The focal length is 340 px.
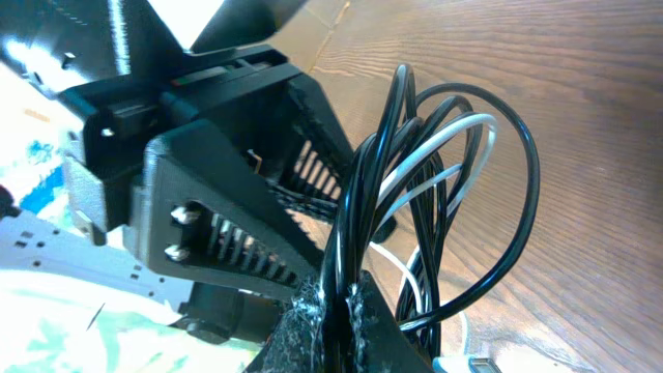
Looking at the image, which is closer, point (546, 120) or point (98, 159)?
point (98, 159)

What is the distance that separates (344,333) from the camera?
6.8 centimetres

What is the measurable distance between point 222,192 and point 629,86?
0.322m

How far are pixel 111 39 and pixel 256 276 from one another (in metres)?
0.102

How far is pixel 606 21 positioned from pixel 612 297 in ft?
0.799

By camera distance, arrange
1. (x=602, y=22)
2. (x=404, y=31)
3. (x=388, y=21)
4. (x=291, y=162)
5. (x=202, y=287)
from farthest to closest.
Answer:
(x=388, y=21)
(x=404, y=31)
(x=202, y=287)
(x=602, y=22)
(x=291, y=162)

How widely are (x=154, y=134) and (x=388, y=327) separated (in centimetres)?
9.7

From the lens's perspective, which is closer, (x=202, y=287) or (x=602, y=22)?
(x=602, y=22)

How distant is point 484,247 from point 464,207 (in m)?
0.049

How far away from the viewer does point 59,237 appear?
0.349m

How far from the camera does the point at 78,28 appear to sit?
125mm

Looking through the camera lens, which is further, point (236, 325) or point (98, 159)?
point (236, 325)

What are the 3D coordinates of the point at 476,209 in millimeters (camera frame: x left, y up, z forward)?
(-144, -24, 328)

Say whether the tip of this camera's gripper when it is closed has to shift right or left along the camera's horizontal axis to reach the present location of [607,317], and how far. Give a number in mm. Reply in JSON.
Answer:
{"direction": "right", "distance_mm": 180}

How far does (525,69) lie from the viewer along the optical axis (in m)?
0.348

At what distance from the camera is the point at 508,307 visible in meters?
0.265

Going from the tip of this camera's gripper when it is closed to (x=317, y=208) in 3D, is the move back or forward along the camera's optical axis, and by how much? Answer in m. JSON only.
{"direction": "forward", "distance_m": 0.067}

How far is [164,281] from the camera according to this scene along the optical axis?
39.8 centimetres

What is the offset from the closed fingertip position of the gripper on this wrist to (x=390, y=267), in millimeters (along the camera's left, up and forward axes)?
(-71, -61, 293)

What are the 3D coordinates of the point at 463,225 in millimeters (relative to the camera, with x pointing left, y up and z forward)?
(-133, -40, 331)

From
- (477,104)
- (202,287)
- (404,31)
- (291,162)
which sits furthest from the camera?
(404,31)

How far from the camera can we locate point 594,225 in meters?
0.241

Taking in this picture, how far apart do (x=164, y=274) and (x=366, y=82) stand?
574 millimetres

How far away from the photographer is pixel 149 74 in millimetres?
118

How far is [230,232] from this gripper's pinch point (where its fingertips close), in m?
0.044

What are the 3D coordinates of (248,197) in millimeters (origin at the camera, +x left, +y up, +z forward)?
(25, -4, 106)

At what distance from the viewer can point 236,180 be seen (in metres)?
0.106
